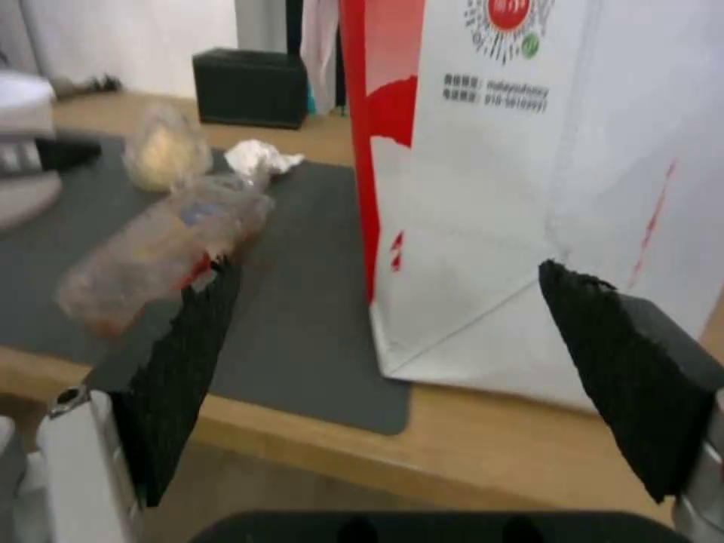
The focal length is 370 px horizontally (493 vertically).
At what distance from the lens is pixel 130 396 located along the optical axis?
0.067 meters

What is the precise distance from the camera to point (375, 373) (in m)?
0.293

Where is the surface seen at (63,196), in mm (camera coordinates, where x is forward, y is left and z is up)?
(466, 384, 72)

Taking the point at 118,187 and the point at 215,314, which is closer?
the point at 215,314

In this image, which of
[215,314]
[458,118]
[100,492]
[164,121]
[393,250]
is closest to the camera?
[100,492]

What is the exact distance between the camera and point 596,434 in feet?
0.872

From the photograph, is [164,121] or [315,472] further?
[164,121]

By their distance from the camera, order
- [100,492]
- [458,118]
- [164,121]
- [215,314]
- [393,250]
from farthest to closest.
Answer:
[164,121] > [393,250] > [458,118] > [215,314] > [100,492]

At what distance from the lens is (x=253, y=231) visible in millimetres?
415

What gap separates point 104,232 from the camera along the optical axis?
0.412m

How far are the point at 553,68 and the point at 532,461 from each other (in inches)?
7.34

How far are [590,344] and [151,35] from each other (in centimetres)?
104.0

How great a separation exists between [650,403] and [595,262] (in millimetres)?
159

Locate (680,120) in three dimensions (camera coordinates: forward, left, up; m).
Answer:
(0.185, -0.161, 0.058)

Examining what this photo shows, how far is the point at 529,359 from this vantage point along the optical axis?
9.97 inches

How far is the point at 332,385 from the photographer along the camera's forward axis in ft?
0.924

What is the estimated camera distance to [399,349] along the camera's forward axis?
0.276 meters

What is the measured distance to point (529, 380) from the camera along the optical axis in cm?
26.1

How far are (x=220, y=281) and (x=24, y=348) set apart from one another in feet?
0.973

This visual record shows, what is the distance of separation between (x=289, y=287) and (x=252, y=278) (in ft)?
0.133

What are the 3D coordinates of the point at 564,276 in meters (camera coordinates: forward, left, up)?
(0.111, -0.061, -0.001)

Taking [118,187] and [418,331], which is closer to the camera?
[418,331]

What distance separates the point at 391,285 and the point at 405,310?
0.055 feet
